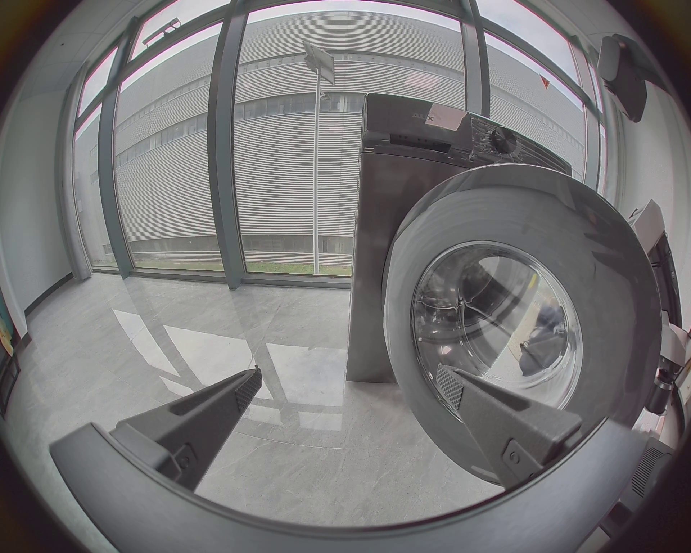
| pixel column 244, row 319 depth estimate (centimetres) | 93 |
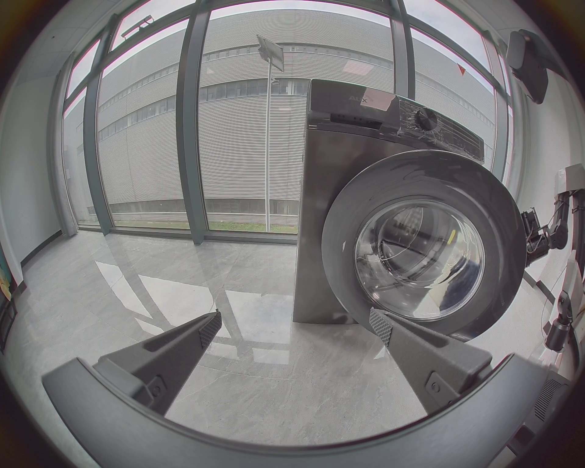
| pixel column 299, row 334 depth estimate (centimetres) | 60 |
